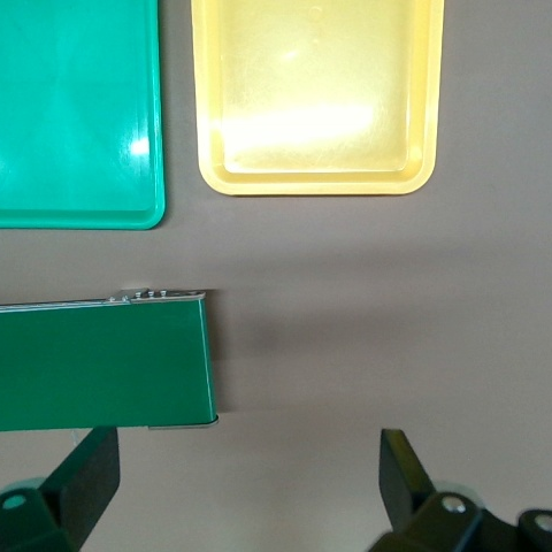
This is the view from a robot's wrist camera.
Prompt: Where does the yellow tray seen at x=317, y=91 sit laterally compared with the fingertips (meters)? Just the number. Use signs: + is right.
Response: 0.054

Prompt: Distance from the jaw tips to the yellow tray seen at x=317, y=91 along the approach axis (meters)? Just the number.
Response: 0.372

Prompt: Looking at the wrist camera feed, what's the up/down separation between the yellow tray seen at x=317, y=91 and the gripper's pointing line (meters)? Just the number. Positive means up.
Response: 0.232

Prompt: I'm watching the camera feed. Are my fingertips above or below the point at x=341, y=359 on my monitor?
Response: below

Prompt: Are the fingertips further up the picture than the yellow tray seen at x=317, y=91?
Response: no

